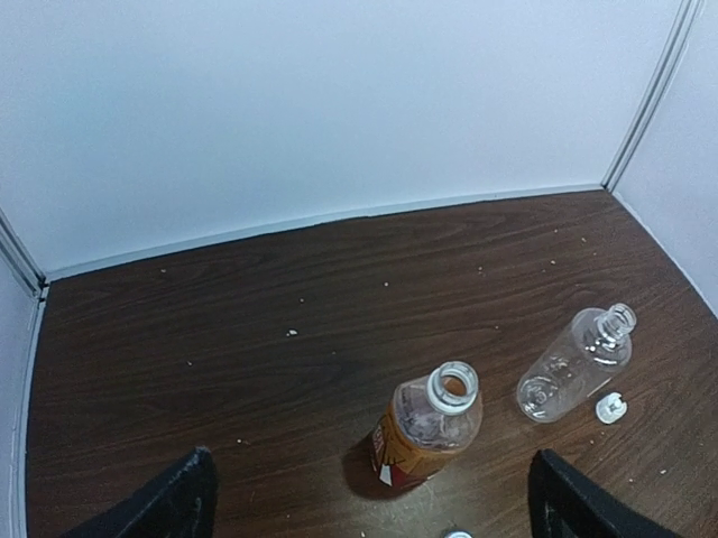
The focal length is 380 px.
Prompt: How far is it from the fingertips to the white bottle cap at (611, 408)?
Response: 0.420 meters

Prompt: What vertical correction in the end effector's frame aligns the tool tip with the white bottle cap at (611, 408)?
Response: down 0.209 meters

